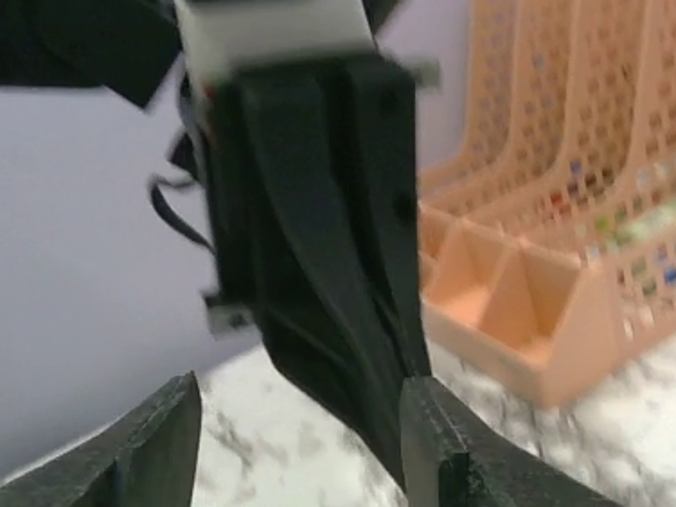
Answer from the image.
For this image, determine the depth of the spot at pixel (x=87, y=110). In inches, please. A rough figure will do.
Approximately 26 in.
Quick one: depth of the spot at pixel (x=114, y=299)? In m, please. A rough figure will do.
The camera is 0.70 m from the spot at pixel (x=114, y=299).
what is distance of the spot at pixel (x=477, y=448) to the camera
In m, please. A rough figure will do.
Close to 0.10 m.
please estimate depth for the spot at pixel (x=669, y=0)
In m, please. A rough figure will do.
Roughly 0.56 m.
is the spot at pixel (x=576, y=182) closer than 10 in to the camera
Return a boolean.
false
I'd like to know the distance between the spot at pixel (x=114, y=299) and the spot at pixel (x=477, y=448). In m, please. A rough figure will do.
It comes to 0.65 m.
